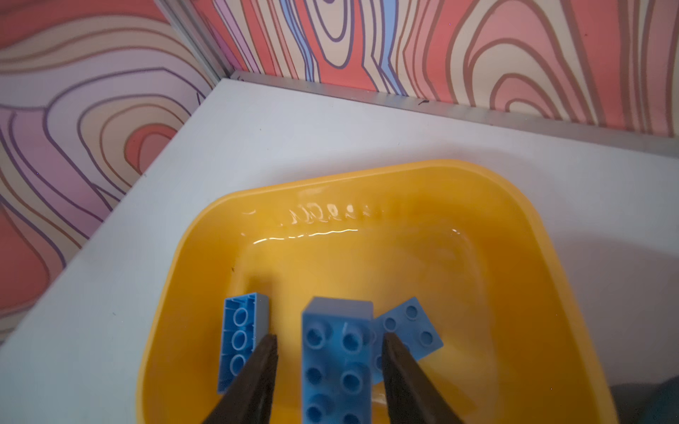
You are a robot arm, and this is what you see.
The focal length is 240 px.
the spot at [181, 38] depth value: 16.0 inches
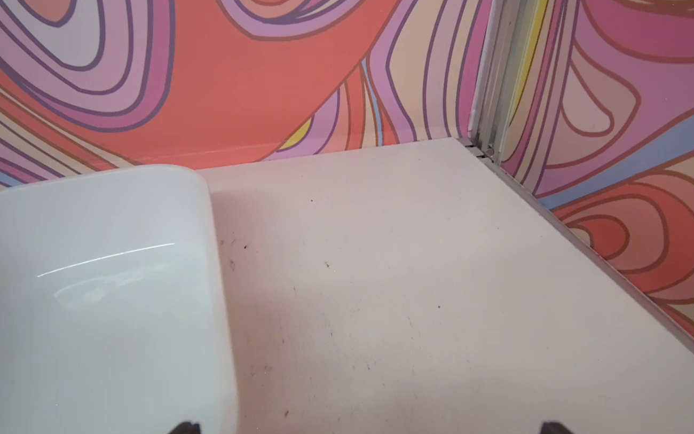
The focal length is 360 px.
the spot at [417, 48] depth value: 17.0 inches
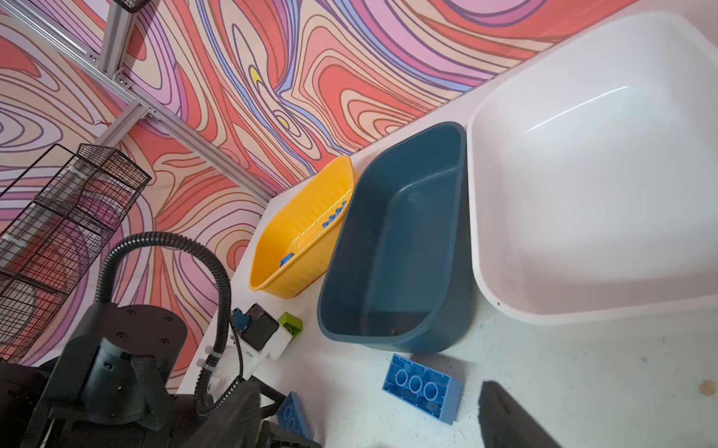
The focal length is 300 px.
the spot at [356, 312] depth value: 14.1 inches
